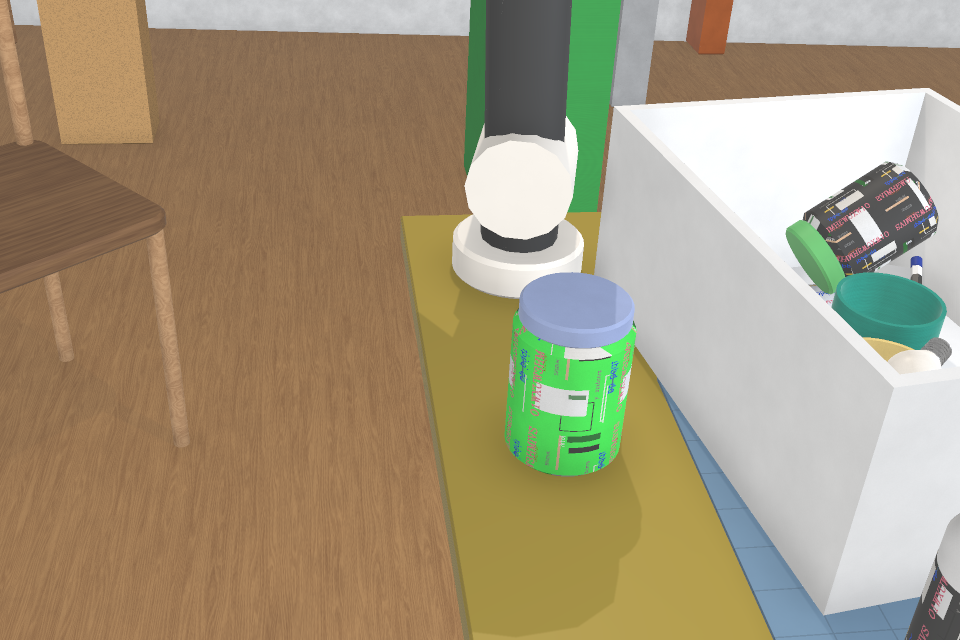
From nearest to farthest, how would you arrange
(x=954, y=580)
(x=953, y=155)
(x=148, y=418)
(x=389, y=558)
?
(x=954, y=580), (x=953, y=155), (x=389, y=558), (x=148, y=418)

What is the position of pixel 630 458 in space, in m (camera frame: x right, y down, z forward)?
(0.108, 0.099, 0.772)

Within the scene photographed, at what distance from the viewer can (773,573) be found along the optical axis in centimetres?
67.8

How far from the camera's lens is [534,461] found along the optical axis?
2.443 feet

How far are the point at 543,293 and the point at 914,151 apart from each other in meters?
0.45

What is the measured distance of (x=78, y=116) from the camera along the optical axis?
296.0 centimetres

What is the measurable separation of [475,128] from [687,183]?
6.632 ft

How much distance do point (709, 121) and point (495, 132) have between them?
0.18 meters

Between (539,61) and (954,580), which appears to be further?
(539,61)

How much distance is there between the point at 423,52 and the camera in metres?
3.81

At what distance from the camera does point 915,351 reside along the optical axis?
27.20 inches

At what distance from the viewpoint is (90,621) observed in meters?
1.58

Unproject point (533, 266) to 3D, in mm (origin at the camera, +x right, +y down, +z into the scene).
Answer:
(46, -46, 934)

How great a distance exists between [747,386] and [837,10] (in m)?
3.71

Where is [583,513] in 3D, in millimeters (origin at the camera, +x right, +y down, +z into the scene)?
(69, 130, 721)

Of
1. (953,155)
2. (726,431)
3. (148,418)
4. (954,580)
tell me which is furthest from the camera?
(148,418)

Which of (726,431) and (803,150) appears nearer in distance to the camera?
(726,431)

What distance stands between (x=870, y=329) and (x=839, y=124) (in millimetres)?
267

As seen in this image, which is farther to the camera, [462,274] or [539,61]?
[462,274]

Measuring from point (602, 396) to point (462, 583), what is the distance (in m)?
0.15

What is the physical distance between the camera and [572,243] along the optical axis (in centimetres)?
97.0

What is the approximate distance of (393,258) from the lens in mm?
2540

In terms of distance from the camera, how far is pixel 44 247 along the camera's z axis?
1581 mm
